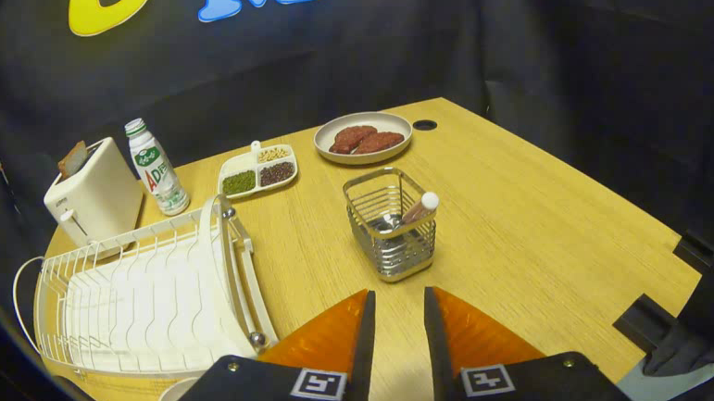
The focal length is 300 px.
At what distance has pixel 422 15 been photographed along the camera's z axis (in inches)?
30.25

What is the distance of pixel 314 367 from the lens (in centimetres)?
8.6

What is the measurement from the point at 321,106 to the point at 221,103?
28.7 cm

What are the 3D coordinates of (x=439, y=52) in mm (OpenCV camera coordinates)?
(259, -558, 859)

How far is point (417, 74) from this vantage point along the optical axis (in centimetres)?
87.7

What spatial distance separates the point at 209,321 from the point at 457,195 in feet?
1.266

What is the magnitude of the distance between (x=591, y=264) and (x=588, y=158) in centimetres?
65.7

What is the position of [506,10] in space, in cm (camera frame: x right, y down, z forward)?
(45.8, -69.6, 69.9)

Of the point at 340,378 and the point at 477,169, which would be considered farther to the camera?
the point at 477,169

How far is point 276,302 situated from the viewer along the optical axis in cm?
32.5

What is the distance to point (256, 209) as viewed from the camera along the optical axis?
1.546 feet

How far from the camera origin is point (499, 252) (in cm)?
32.9

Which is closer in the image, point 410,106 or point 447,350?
point 447,350

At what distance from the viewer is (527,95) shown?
0.799 meters

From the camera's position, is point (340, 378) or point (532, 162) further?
point (532, 162)

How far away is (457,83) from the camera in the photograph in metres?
0.920

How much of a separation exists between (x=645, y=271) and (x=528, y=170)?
0.887ft

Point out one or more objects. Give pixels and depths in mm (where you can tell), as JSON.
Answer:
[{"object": "plate", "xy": [176, 392]}, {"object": "drink bottle", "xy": [156, 167], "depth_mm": 418}, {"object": "metal wire basket", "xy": [392, 228]}, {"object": "wooden table", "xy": [540, 237], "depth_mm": 324}, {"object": "white toaster", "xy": [94, 200]}, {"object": "white wire dish rack", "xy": [147, 295]}]
